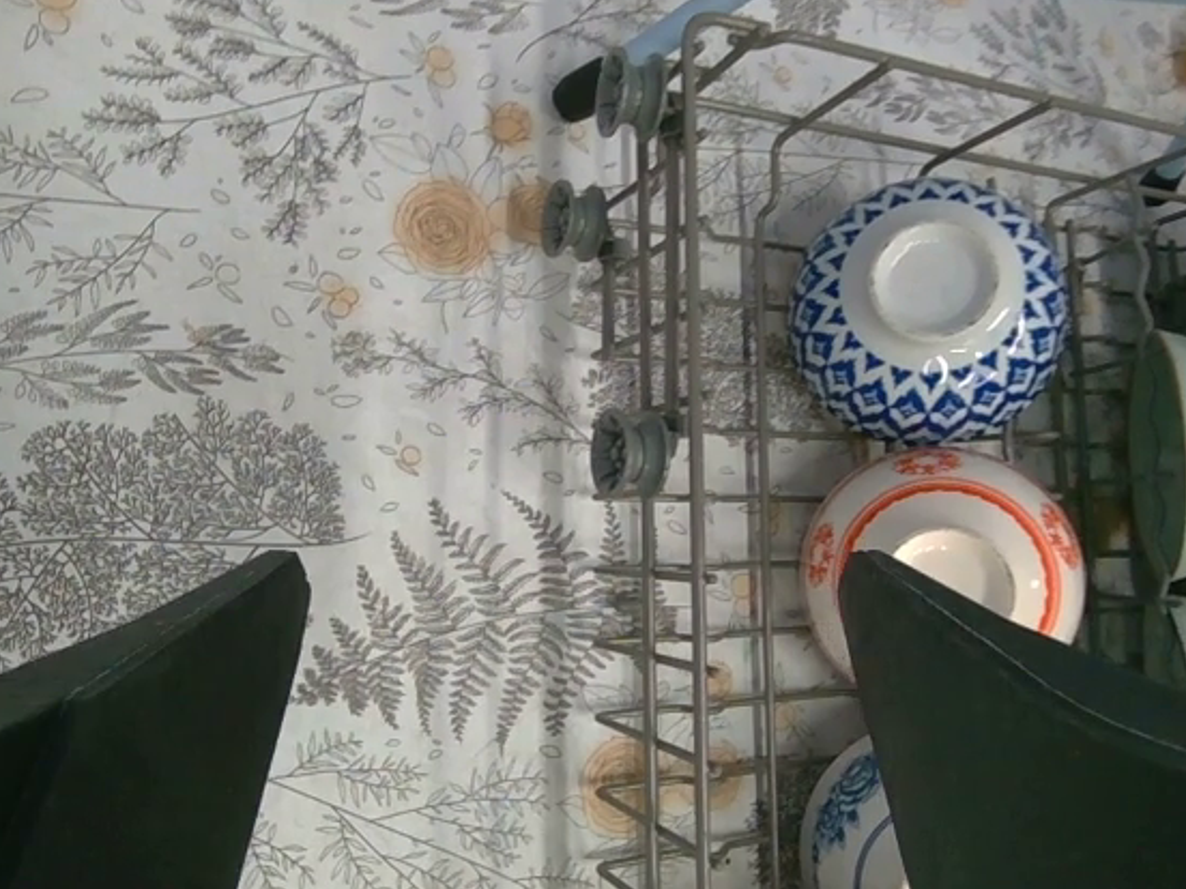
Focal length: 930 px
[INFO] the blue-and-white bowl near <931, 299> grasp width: 11 centimetres
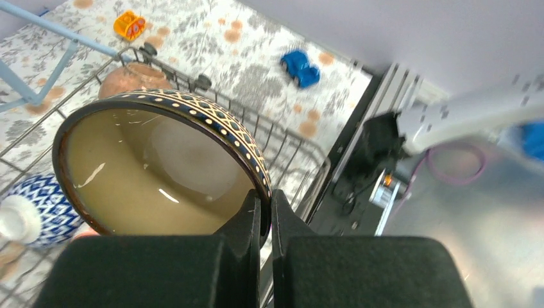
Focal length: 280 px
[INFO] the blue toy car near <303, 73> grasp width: 5 centimetres
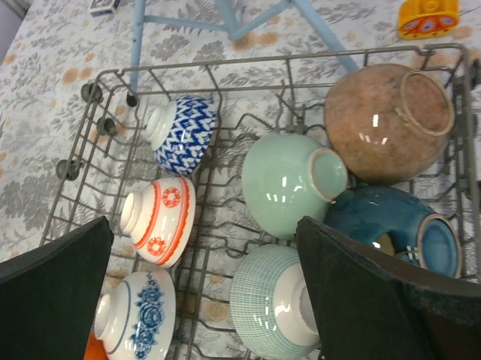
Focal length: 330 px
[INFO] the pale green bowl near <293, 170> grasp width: 10 centimetres
